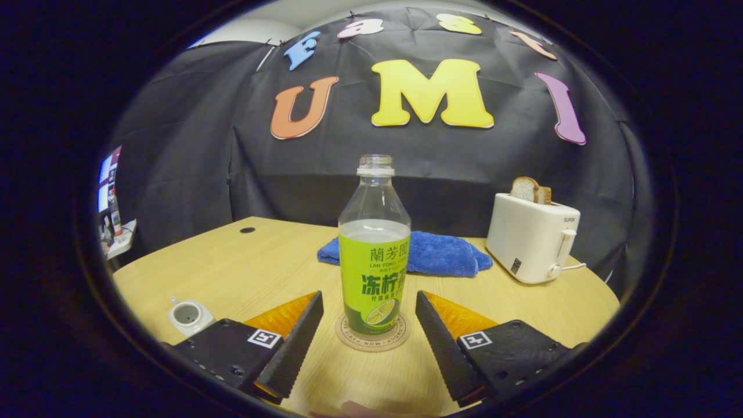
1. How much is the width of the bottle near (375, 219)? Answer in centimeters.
6 centimeters
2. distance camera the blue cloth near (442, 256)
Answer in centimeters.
35 centimeters
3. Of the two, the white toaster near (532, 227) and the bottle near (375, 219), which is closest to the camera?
the bottle
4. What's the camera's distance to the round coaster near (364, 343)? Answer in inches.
6 inches
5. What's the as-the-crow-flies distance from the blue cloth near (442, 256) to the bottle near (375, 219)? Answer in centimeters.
27 centimeters
